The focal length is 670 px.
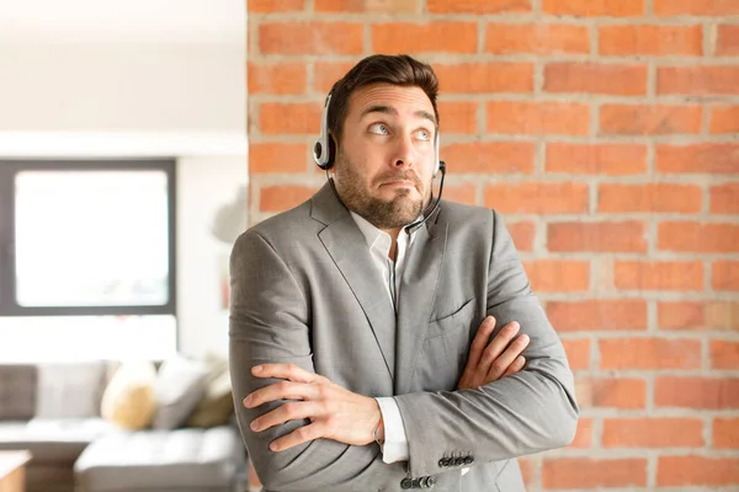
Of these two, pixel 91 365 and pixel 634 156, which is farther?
pixel 91 365

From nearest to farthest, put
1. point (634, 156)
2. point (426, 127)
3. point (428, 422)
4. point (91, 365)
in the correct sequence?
point (428, 422), point (426, 127), point (634, 156), point (91, 365)

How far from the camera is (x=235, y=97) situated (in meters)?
4.87

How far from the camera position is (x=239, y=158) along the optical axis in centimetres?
593

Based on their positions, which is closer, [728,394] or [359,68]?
[359,68]

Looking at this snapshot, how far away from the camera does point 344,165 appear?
1.38 meters

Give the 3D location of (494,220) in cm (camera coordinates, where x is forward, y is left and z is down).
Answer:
(143, -27, -5)

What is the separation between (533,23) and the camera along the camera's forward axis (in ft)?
5.70

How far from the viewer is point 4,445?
4.55 m

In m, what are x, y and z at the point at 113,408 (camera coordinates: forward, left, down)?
(4.70, 1.78, 1.14)

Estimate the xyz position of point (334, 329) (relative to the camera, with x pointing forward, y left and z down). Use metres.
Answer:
(1.28, 0.07, 0.16)

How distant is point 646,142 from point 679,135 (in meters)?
0.09

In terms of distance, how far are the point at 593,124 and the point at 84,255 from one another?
5.27 m

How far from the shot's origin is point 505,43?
174 cm

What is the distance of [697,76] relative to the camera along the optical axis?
69.3 inches

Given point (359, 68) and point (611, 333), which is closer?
point (359, 68)

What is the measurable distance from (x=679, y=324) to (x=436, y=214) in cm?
80

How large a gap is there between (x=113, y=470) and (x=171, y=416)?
0.64m

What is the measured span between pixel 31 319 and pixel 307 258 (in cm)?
551

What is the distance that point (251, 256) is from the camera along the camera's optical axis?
1267 mm

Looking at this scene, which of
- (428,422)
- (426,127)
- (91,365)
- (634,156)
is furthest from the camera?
(91,365)

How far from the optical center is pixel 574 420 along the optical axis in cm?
128

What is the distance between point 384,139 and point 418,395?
0.51 meters
